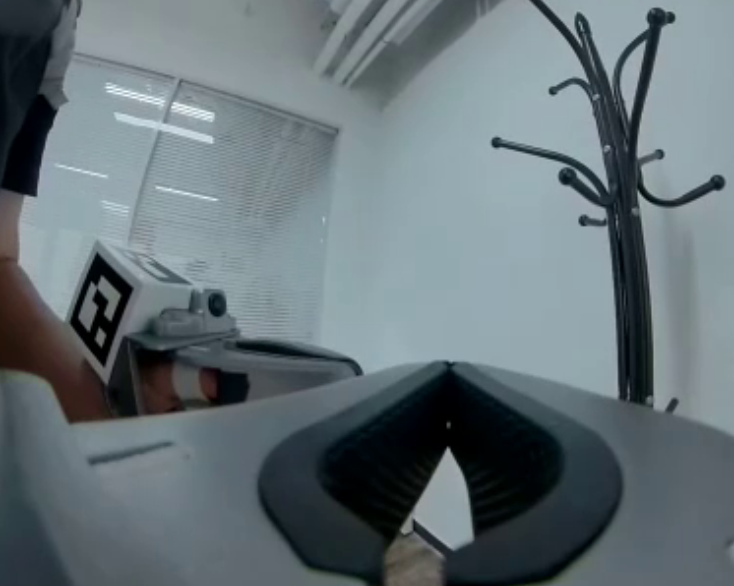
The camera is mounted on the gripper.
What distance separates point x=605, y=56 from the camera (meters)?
0.522m
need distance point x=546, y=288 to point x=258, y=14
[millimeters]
2641mm
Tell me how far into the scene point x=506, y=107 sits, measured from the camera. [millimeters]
924mm
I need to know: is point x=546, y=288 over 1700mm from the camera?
no
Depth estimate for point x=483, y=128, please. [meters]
1.051m
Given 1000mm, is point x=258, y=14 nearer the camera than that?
no
